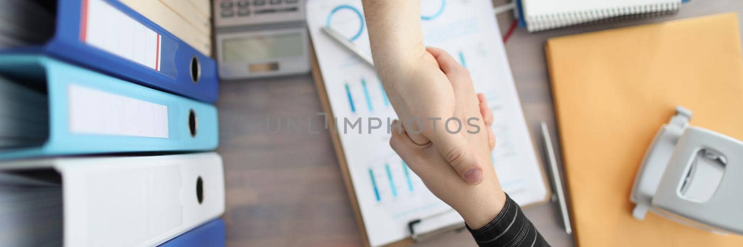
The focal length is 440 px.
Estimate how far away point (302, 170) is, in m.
0.561
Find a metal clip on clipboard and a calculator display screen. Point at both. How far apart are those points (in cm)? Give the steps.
Metal clip on clipboard: pixel (433, 232), depth: about 52.8 cm
Calculator display screen: pixel (262, 47), depth: about 55.0 cm
Gap in the image plane: about 30.8 cm
Depth gap = 55.0 - 52.8 = 2.2 cm
Total distance = sqrt(gap in the image plane^2 + depth gap^2) = sqrt(30.8^2 + 2.2^2) = 30.9 cm
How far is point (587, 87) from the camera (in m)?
0.530
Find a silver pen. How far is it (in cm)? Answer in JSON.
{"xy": [556, 178], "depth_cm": 53.4}
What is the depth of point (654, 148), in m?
0.501
